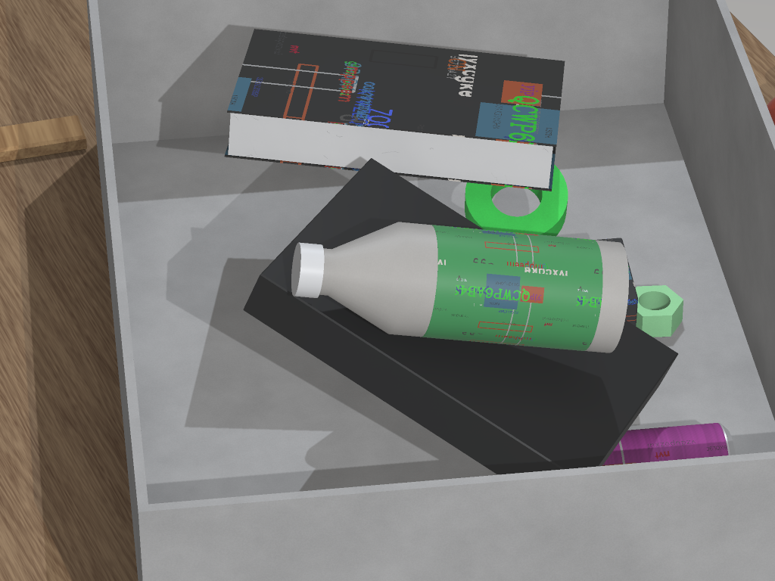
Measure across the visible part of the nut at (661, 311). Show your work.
Actual span ≈ 2.9 cm
Edge pixels: (637, 311), (682, 311)
Span in the image = 682 − 637 = 45 px
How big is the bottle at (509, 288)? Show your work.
Actual span ≈ 18.8 cm
Edge pixels: (292, 268), (628, 299)
Span in the image = √((628 − 292)² + (299 − 268)²) = 337 px
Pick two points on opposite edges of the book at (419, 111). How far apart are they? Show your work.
Actual span ≈ 20.0 cm
Edge pixels: (233, 92), (558, 126)
Span in the image = √((558 − 233)² + (126 − 92)²) = 327 px
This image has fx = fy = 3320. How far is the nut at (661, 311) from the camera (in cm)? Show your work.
Distance from the camera = focal length × actual span ÷ span in the image = 3320 × 2.9 ÷ 45 = 214.0 cm
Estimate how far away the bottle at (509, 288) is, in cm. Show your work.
Distance from the camera = focal length × actual span ÷ span in the image = 3320 × 18.8 ÷ 337 = 185.2 cm
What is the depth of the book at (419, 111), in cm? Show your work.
Distance from the camera = focal length × actual span ÷ span in the image = 3320 × 20.0 ÷ 327 = 203.1 cm
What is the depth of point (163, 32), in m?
2.231
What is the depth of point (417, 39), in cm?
225.9
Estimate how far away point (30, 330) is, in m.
2.111
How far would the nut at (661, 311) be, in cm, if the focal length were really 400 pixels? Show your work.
Distance from the camera = focal length × actual span ÷ span in the image = 400 × 2.9 ÷ 45 = 25.8 cm
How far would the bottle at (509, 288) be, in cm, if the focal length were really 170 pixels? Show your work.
Distance from the camera = focal length × actual span ÷ span in the image = 170 × 18.8 ÷ 337 = 9.5 cm
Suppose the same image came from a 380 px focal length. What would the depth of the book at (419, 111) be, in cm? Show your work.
Distance from the camera = focal length × actual span ÷ span in the image = 380 × 20.0 ÷ 327 = 23.2 cm
